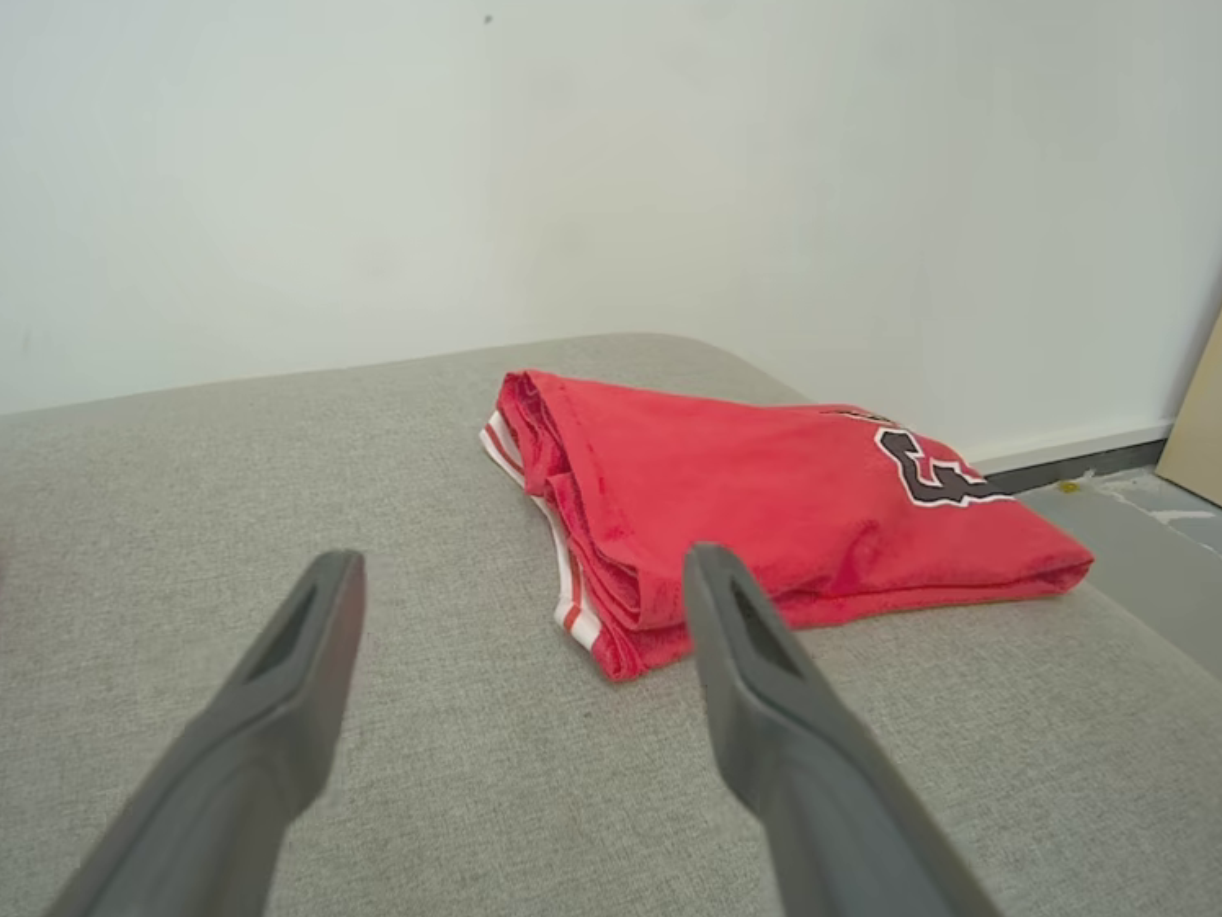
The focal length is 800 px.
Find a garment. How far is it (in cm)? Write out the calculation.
Pixel: (851, 510)
Edges: (549, 522), (1075, 583)
Size in the image = √((1075 − 549)² + (583 − 522)²) = 530 px
True size ≈ 21.1 cm
Distance = focal length × true size / size in the image = 800 × 21.1 / 530 = 31.8 cm
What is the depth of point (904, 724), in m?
0.254
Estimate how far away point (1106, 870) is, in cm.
21.9
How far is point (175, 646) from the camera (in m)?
0.273
